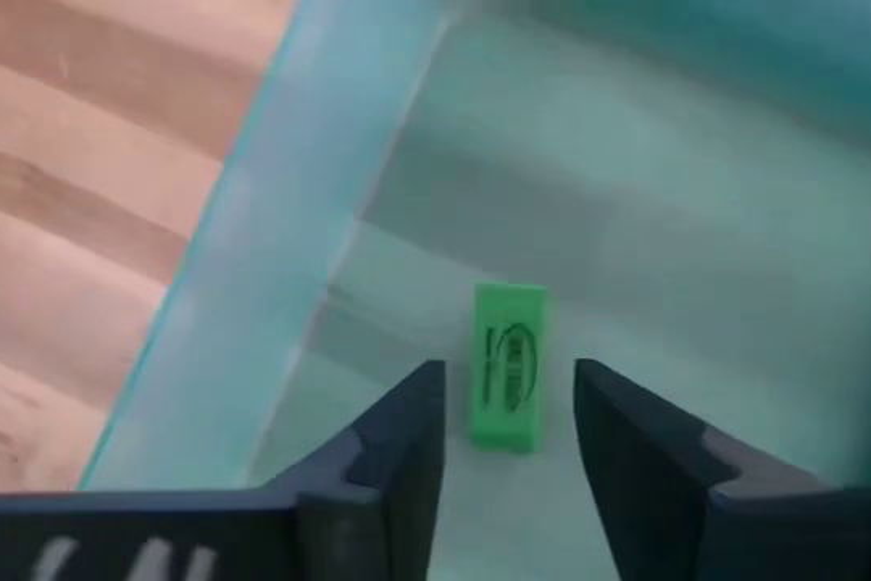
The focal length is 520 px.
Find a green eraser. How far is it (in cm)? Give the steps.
Location: (508, 304)
Endpoints: (503, 448), (511, 284)
Size in the image = √((511 - 503)² + (448 - 284)²) = 164 px
True size ≈ 4.9 cm
Distance from the camera = focal length × true size / size in the image = 520 × 4.9 / 164 = 15.5 cm
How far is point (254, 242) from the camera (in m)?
0.17
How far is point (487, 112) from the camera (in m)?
0.17
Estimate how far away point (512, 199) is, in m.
0.17
